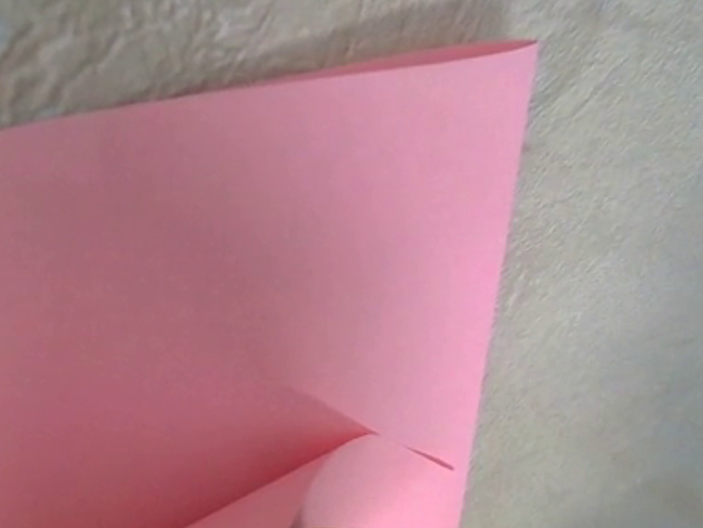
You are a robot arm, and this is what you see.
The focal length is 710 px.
Point 94,126 sits 2in from the camera.
The Euclidean distance from point 683,174 to point 94,126 measures 4in.
Point 20,346 is at a depth of 2in.
Point 634,6 has a depth from the camera of 4in.
In this photo, of point 585,128 and point 683,174, the more distant one is point 683,174.
